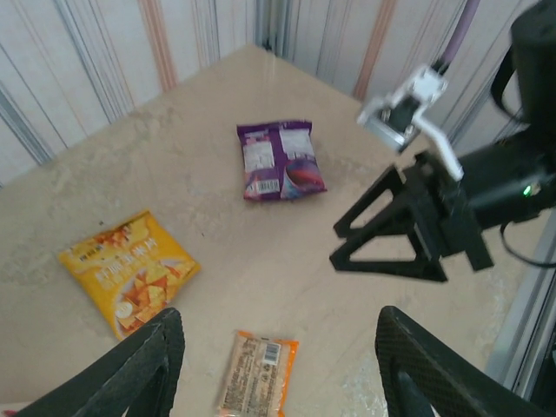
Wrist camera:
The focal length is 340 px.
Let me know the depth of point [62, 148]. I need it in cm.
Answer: 57.6 cm
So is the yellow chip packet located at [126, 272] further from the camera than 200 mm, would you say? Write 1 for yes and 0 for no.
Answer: 1
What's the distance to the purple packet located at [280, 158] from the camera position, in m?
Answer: 0.556 m
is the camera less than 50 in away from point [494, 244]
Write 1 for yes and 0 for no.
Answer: 1
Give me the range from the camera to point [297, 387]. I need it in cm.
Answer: 40.3 cm
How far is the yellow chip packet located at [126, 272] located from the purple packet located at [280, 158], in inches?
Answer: 11.3 in
